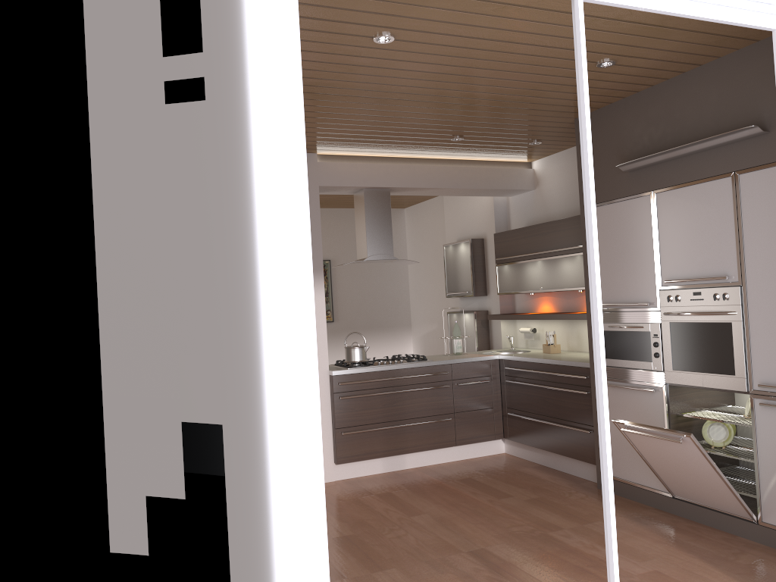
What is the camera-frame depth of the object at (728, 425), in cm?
422.9
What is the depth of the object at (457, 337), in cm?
635.8
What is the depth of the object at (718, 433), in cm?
414.8
